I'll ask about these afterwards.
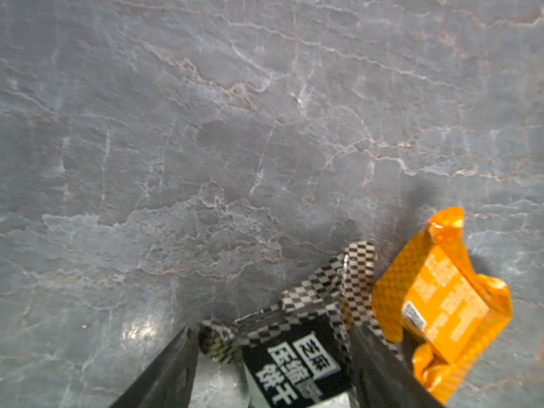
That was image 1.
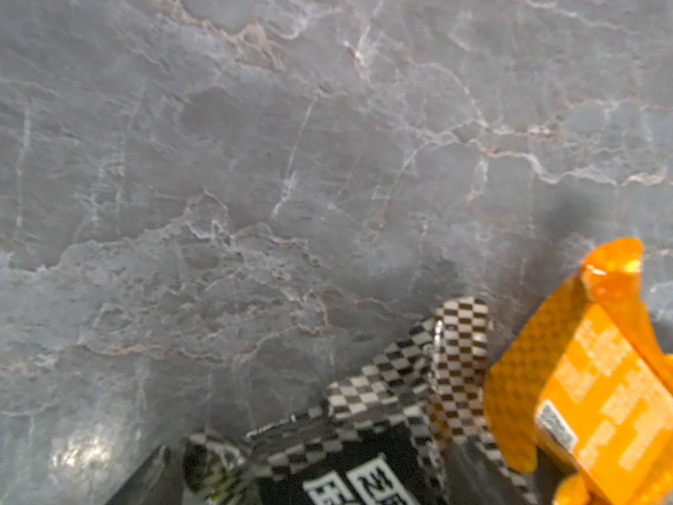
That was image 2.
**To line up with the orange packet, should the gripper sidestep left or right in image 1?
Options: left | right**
right

